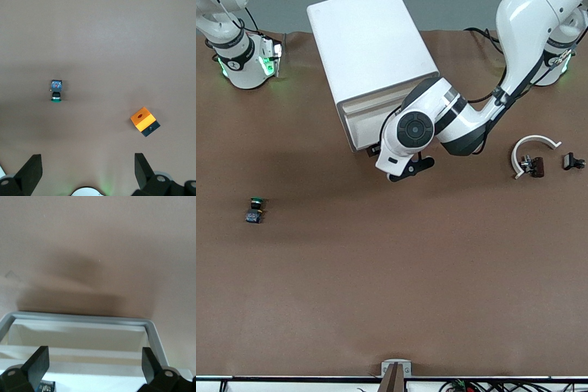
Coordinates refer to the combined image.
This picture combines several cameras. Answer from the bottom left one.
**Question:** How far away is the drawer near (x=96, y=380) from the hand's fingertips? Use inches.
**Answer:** 1.7

